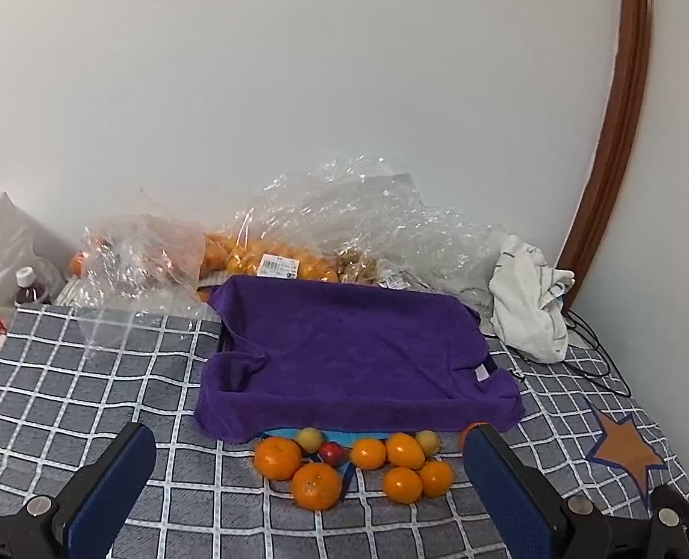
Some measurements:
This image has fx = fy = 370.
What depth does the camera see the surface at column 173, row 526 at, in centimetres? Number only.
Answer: 21.4
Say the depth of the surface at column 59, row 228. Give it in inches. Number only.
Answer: 20.8
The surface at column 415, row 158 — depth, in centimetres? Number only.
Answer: 60.4
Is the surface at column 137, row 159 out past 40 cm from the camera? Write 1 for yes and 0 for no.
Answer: 1
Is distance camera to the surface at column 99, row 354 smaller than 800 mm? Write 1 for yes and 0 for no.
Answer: 1
